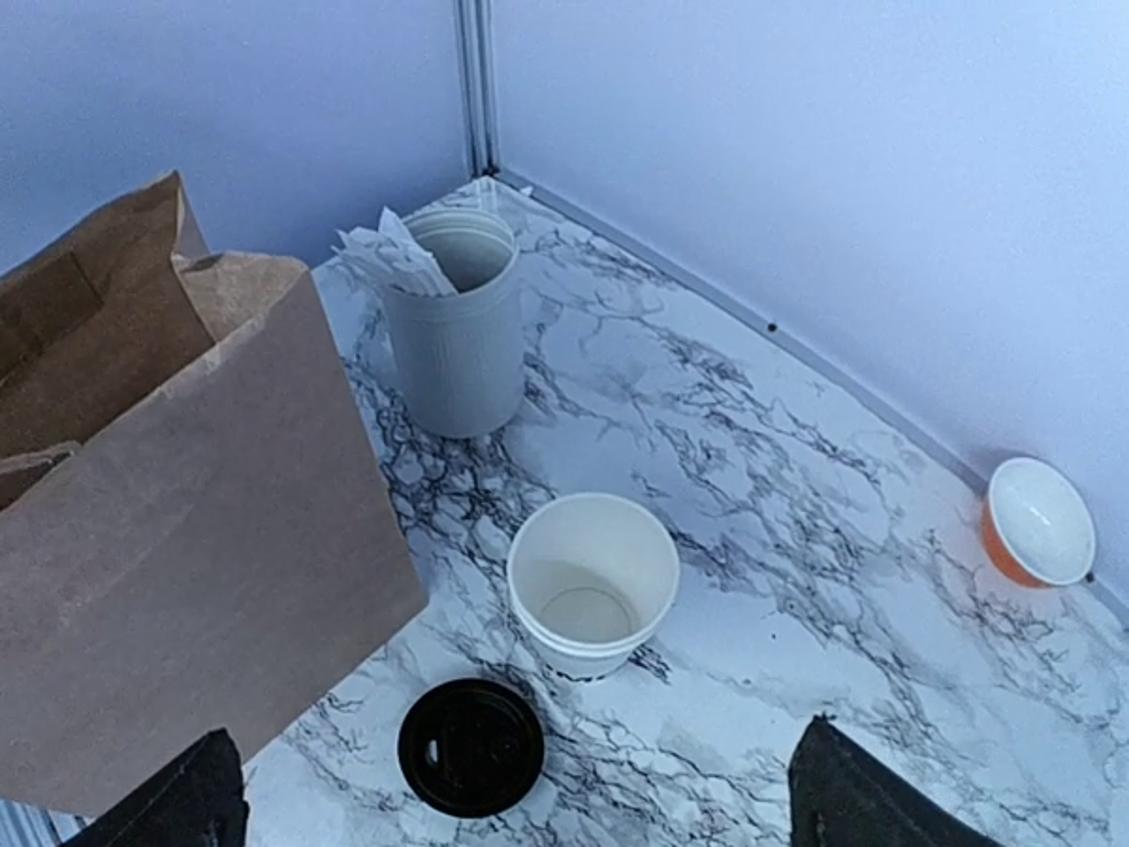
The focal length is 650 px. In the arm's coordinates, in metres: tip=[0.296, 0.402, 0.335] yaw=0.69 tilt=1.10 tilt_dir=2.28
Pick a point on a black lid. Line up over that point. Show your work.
Black lid: pixel (471, 744)
Spot straight below the gripper: (539, 844)
Error right in the picture ≈ -0.041 m
Error up in the picture ≈ 0.066 m
Picture right, in the arm's axes = (cos(yaw), sin(yaw)) = (cos(0.69), sin(0.69)) = (0.771, 0.637)
Picture up, in the arm's axes = (-sin(yaw), cos(yaw)) = (-0.637, 0.771)
Move = error right × picture right + error up × picture up = -0.041 × (0.771, 0.637) + 0.066 × (-0.637, 0.771) = (-0.074, 0.025) m
Target = tip + move = (0.296, 0.402) + (-0.074, 0.025) = (0.222, 0.427) m
Length of the move = √((-0.074)² + 0.025²) = 0.078 m
Lined up before moving (within 0.02 m)? 0.078 ≥ 0.02, so no
